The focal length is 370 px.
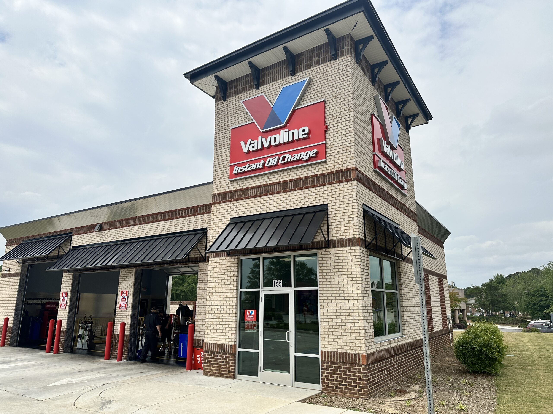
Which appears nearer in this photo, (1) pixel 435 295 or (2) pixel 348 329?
(2) pixel 348 329

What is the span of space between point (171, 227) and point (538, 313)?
71.3 metres

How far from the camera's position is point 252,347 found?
1016 centimetres

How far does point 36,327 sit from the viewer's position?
20188 mm

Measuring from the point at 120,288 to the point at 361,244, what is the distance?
34.2ft

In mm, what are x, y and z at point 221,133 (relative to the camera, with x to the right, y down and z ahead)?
(-1822, -2442, 12359)

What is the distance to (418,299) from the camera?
13.5 meters

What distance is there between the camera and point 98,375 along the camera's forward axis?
437 inches

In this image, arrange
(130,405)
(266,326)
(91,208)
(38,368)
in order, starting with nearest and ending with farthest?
(130,405), (266,326), (38,368), (91,208)

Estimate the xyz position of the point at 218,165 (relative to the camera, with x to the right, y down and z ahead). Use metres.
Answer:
(-1.88, -1.36, 12.11)

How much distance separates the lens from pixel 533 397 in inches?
340

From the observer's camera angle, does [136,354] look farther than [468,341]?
Yes

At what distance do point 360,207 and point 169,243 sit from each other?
293 inches

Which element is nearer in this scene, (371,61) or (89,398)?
(89,398)

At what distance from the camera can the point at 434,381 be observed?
10.2 meters

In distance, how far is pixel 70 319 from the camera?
53.9ft

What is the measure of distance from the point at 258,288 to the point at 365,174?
168 inches

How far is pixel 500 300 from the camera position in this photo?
2852 inches

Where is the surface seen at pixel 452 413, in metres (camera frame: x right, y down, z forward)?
(3.48, 4.07, 7.38)

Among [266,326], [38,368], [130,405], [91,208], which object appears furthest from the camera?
[91,208]

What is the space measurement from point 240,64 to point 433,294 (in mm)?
13950

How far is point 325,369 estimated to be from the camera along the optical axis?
880 centimetres

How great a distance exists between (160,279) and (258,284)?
872 centimetres
